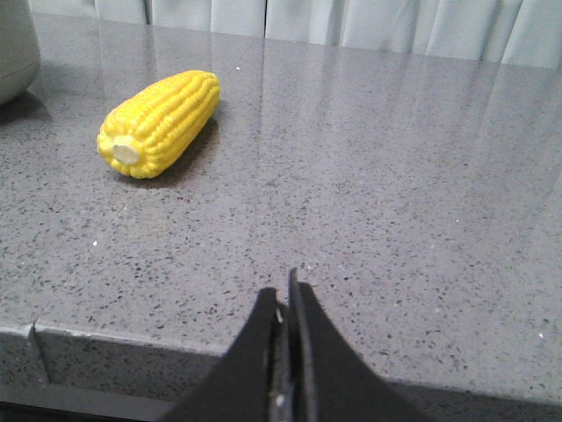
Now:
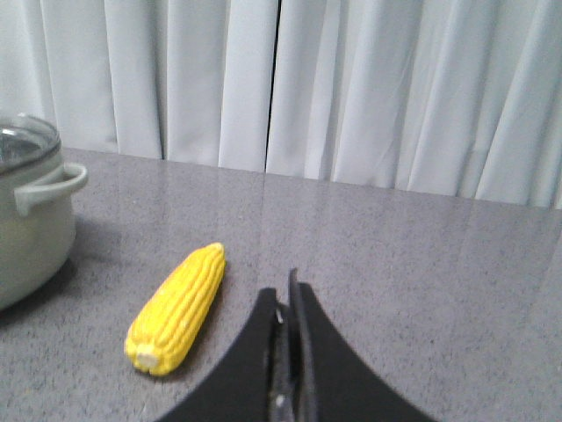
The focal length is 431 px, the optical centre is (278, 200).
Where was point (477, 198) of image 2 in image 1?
[504, 61]
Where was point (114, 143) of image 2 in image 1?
[92, 7]
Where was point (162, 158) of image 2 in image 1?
[147, 24]
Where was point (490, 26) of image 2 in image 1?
out of view
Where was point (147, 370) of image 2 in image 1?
[128, 170]
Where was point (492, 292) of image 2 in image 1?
[529, 129]
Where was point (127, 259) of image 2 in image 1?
[106, 94]
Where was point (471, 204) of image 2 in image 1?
[498, 66]
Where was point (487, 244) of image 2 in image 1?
[519, 95]
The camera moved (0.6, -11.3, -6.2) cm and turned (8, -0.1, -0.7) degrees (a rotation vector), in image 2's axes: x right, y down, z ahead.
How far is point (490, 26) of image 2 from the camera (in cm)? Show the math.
In image 1: out of view, so can't triangulate
Depth by eye ≈ 67.9 cm
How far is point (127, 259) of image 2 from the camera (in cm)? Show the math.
In image 1: (106, 94)
Lens distortion: small
Corrected for the turn = (106, 94) rotated by (-8, 0.1, 0.7) degrees = (112, 154)
Shift in y = 154 - 259 = -105 px
Pixels from centre = 154 - 200 = -46 px
Depth = (focal length · move down - pixels from centre · move ahead) / shift = (431 · (-11.3) - (-46) · (-6.2)) / (-105) = (-4870.3 - 285.2) / (-105) = -5155.5 / (-105) = 49.1 cm
